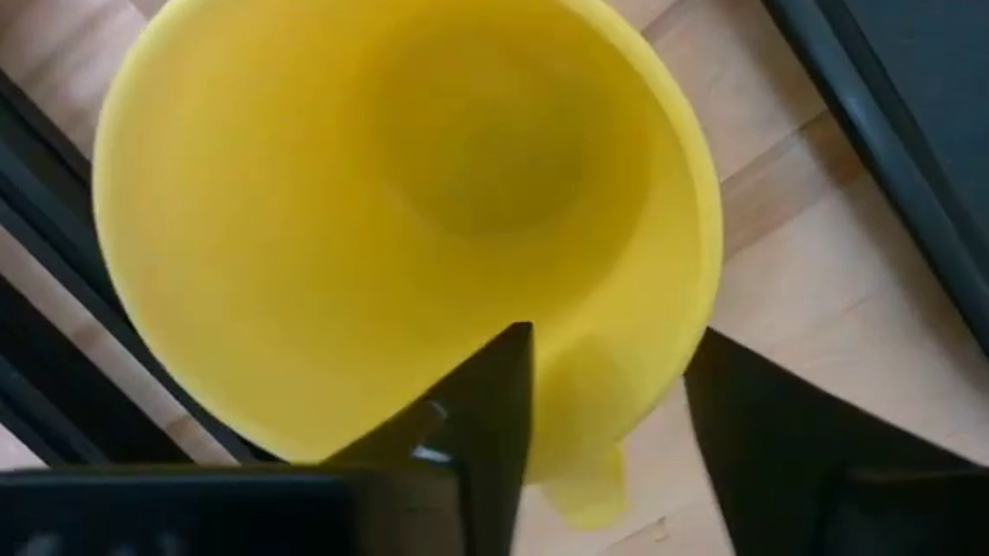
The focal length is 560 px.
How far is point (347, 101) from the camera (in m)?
0.139
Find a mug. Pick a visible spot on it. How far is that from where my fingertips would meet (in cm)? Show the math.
Where the fingertips would meet: at (611, 348), depth ≈ 11.0 cm
Mug: at (400, 193), depth ≈ 16.0 cm
Ahead = object depth - fingertip depth = 16.0 - 11.0 = 5.0 cm
Right of the fingertips ≈ -5.5 cm
Down from the fingertips ≈ -3.5 cm
Distance = √(ahead² + right² + down²) = √(5.0² + (-5.5)² + (-3.5)²) = 8.2 cm
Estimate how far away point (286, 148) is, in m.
0.124
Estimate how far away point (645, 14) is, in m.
0.158
